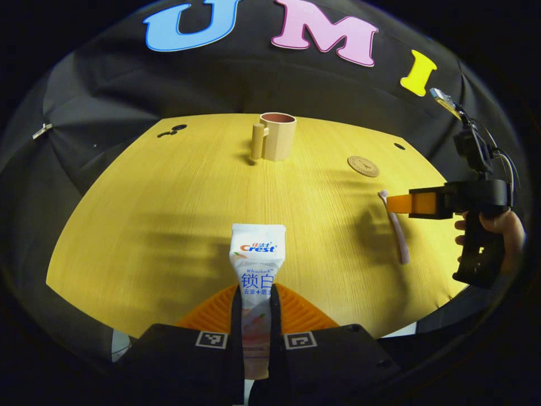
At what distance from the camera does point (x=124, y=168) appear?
Point (x=124, y=168) sits 32.8 centimetres from the camera.
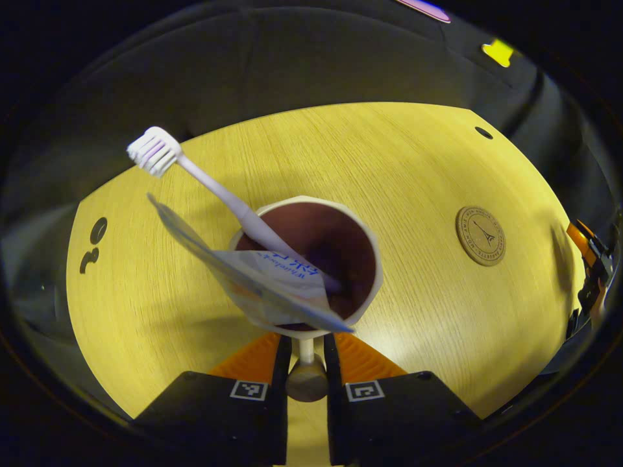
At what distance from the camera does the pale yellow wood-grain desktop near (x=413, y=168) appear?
The pale yellow wood-grain desktop near (x=413, y=168) sits 23.7 centimetres from the camera.
